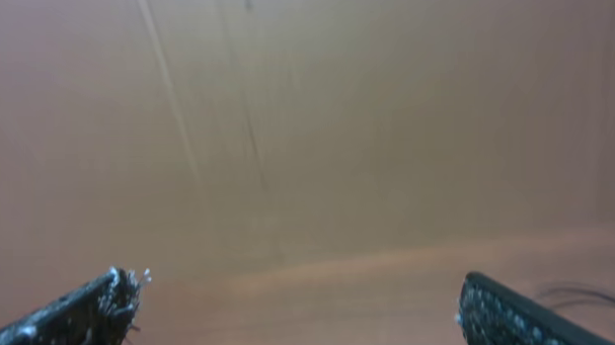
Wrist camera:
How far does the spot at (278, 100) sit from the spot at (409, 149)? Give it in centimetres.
Approximately 21.7 cm.
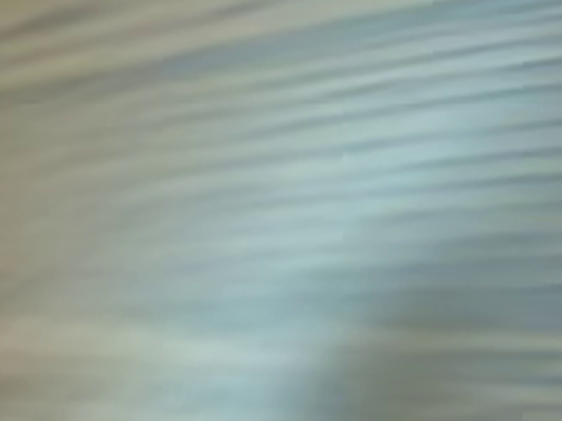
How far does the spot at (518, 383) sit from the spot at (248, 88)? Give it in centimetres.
Approximately 13.8 cm.
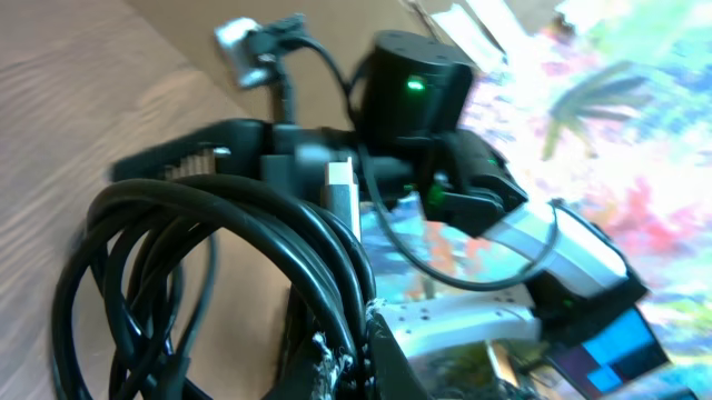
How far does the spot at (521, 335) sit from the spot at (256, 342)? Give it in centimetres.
Approximately 35.5 cm.
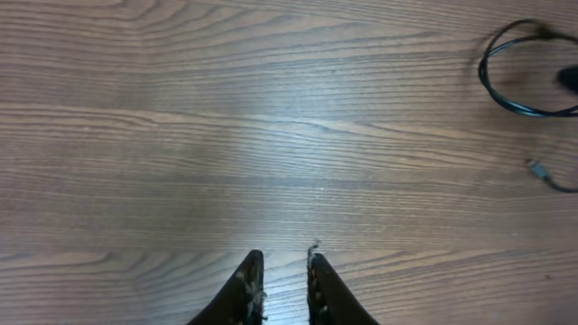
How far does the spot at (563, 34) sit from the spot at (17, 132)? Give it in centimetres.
Approximately 67.8 cm.
